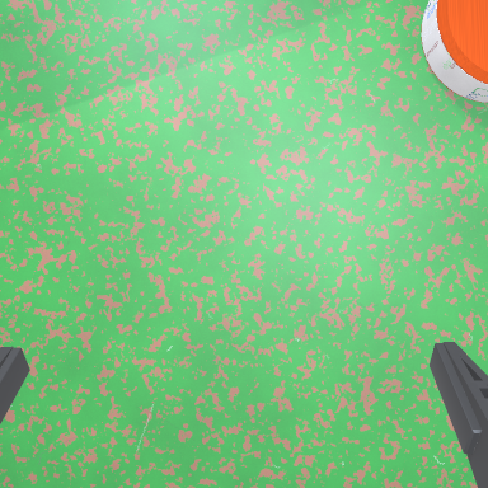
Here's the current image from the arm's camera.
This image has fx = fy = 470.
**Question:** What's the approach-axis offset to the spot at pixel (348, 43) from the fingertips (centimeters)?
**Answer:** roughly 22.2 cm

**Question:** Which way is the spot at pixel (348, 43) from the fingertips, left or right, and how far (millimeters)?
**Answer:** 62 mm to the right

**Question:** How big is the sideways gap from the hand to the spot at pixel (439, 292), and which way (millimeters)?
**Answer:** 117 mm to the right

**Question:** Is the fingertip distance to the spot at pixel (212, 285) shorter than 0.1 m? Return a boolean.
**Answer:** false

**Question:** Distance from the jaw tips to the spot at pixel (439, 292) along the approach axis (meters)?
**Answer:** roughly 0.139 m

